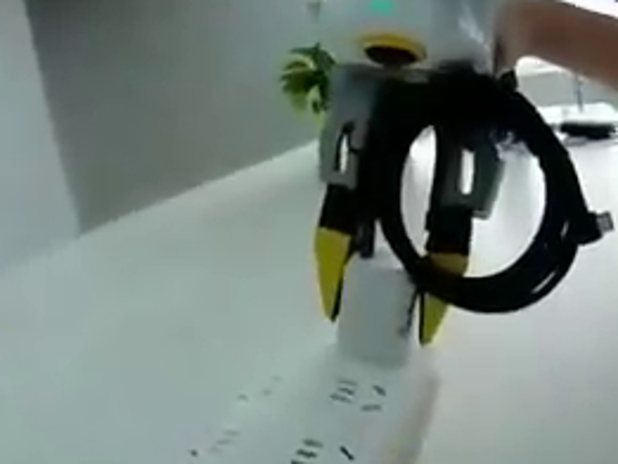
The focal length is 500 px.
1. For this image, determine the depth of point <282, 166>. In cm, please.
136.3 centimetres.
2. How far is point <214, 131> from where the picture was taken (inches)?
110.5 inches.
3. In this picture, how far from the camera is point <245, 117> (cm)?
270.7 centimetres.
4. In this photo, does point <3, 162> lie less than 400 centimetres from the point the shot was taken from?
Yes.
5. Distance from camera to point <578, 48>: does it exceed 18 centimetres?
Yes.
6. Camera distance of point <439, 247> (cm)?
23.5 centimetres.
